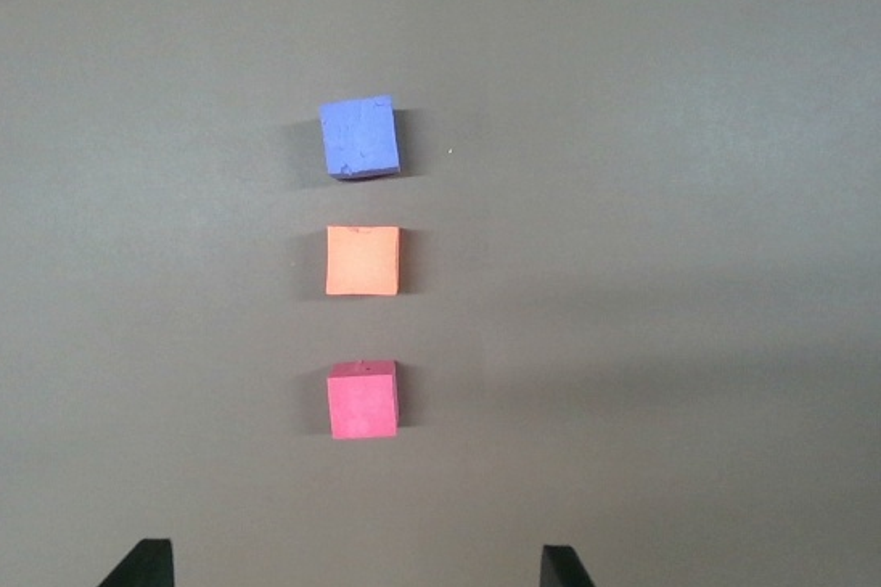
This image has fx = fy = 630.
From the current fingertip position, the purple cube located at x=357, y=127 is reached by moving 2.4 centimeters to the left, 21.3 centimeters up and 38.1 centimeters forward.
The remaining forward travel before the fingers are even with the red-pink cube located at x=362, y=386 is 40.1 centimeters.
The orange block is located 40.8 centimeters from the end effector's fingertips.
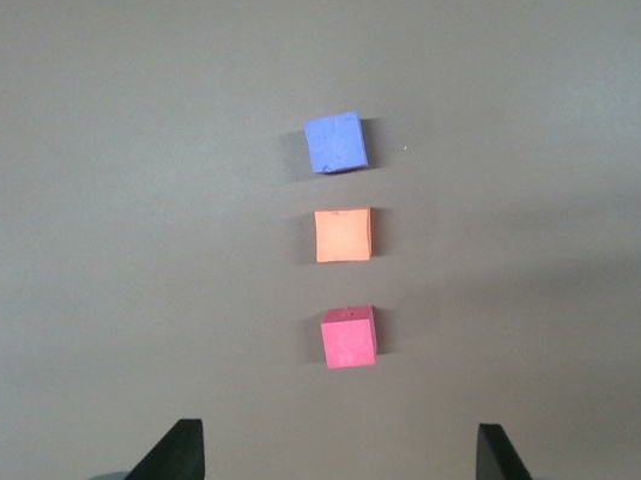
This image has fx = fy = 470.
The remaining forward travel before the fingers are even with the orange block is 38.7 centimeters.
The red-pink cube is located 39.8 centimeters from the end effector's fingertips.
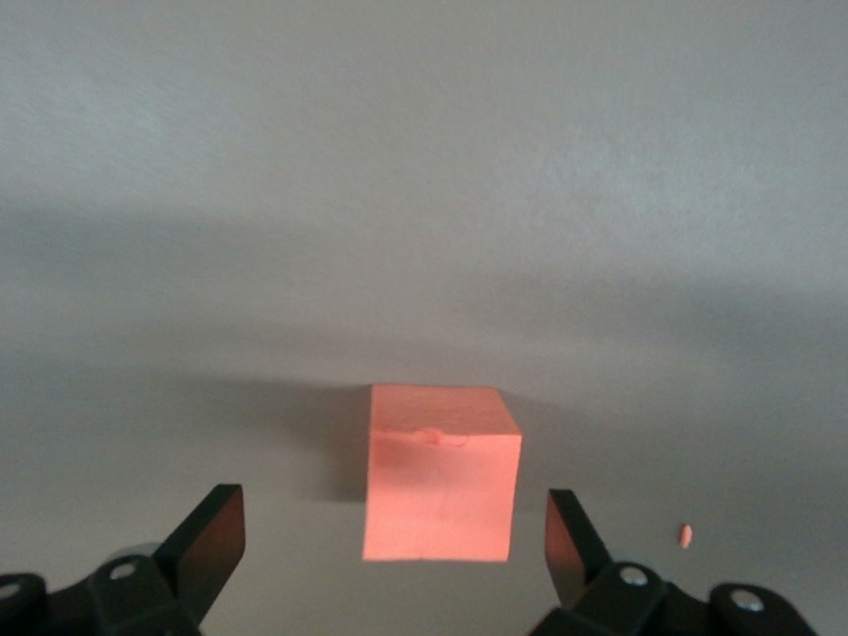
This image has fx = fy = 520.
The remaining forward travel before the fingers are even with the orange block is 4.1 centimeters.
